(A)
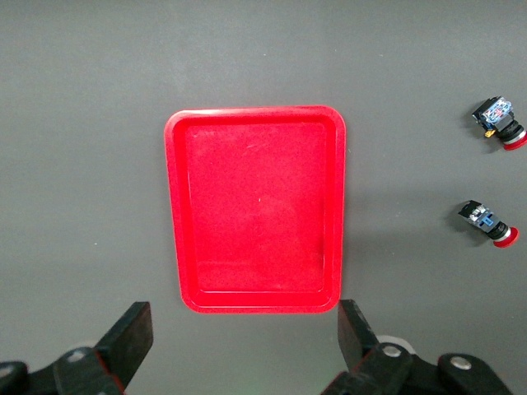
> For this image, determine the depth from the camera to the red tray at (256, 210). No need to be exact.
About 52 centimeters.
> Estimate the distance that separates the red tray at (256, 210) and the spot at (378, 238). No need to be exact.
About 20 centimeters.
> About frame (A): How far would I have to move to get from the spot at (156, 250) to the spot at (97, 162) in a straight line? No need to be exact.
About 17 centimeters.
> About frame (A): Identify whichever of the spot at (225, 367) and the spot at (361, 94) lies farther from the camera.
The spot at (225, 367).
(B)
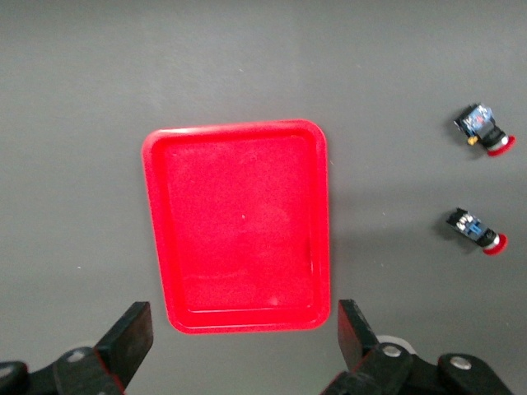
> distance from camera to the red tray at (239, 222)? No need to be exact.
About 50 centimeters.
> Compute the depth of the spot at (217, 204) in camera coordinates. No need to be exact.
About 50 centimeters.
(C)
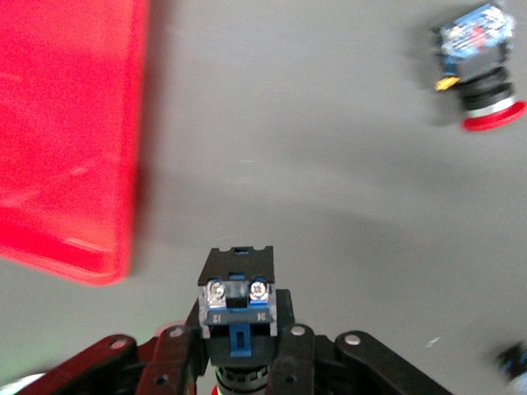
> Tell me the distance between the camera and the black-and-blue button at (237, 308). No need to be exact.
About 11 centimeters.
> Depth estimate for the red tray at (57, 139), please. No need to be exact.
About 29 centimeters.
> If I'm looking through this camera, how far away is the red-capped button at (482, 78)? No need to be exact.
About 20 centimeters.
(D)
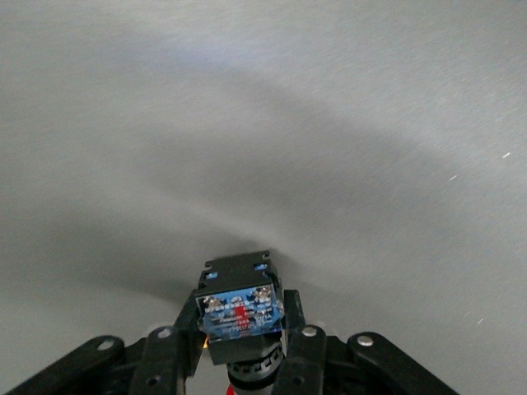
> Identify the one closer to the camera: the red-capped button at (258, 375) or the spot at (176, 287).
The red-capped button at (258, 375).
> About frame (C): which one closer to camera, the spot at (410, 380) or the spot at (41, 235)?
The spot at (410, 380).
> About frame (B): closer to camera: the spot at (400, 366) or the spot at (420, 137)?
The spot at (400, 366).
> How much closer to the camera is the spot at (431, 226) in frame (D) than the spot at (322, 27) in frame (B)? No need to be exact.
28 centimeters.
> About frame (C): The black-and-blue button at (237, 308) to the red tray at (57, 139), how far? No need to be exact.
About 27 centimeters.
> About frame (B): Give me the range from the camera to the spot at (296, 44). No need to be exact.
About 44 centimeters.
